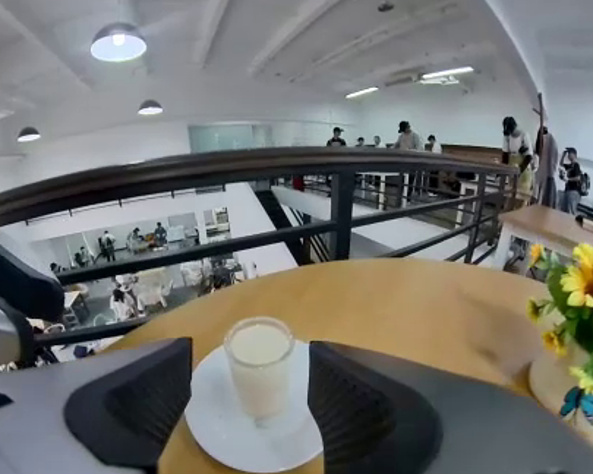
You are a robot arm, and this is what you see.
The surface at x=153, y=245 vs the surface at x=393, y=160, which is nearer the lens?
The surface at x=393, y=160.
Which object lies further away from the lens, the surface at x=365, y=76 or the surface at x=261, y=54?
The surface at x=365, y=76.
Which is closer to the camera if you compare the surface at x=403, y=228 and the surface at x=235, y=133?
The surface at x=403, y=228.
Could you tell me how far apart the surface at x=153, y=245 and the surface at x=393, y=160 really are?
5.35 m.
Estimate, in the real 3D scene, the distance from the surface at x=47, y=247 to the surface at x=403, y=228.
7.53 m.
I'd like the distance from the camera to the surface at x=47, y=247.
3.34 m.
